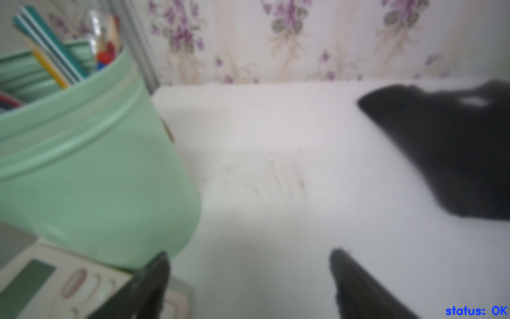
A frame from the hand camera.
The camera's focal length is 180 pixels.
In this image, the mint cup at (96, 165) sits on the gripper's left.
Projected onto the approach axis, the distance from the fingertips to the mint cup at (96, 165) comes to 2.1 centimeters.
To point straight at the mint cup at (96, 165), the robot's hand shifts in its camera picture up.
